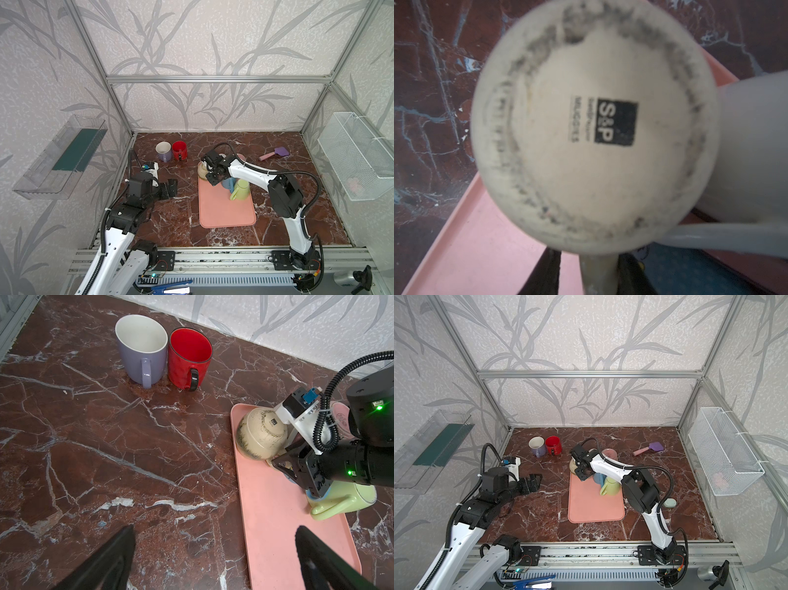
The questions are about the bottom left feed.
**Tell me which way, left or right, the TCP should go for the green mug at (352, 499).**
right

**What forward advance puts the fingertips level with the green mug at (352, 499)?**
about 16.5 cm

